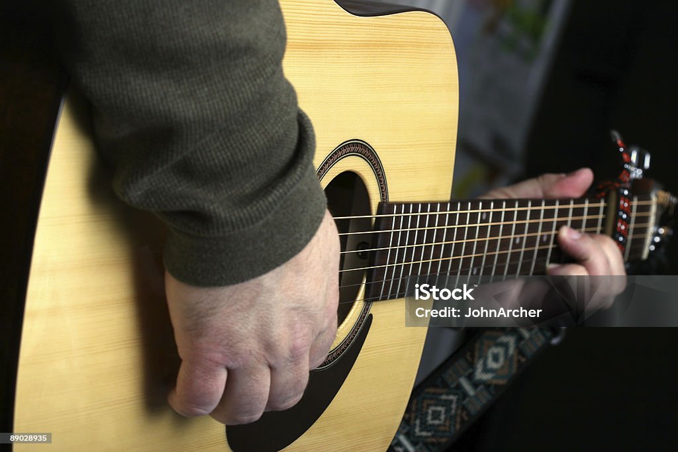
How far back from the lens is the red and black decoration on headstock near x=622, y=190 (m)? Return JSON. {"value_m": 0.693}
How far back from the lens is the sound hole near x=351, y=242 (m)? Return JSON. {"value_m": 0.545}
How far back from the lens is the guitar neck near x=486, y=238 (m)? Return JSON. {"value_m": 0.616}
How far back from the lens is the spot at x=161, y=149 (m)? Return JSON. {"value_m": 0.413}
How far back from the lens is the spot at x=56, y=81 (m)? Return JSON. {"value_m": 0.420}
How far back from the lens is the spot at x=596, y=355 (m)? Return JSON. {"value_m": 0.890}
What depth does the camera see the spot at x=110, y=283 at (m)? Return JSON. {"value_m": 0.442}
